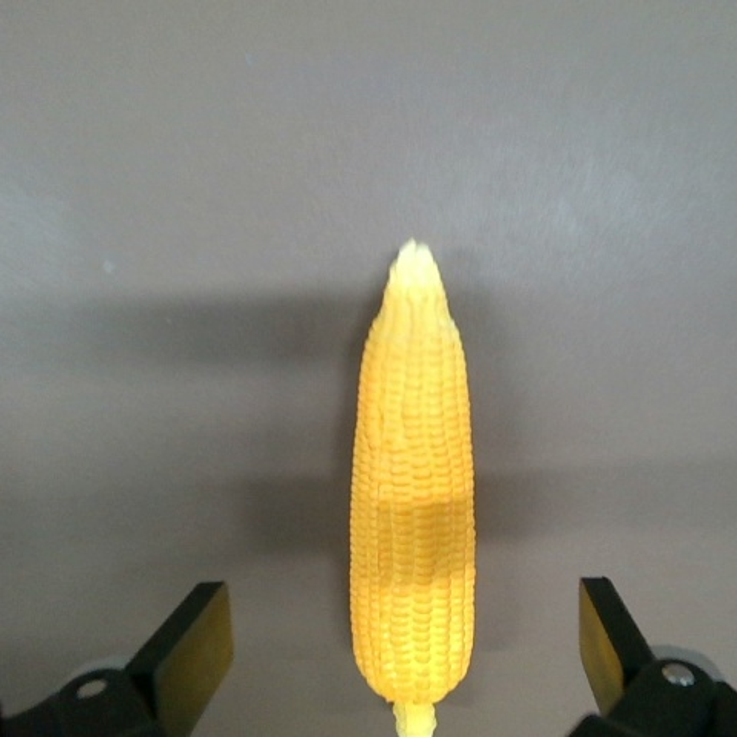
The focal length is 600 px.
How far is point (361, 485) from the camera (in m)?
0.22
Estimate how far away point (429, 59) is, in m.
0.23
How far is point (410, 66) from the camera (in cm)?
22.7
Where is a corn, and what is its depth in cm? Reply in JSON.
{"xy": [413, 533], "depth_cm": 21.3}
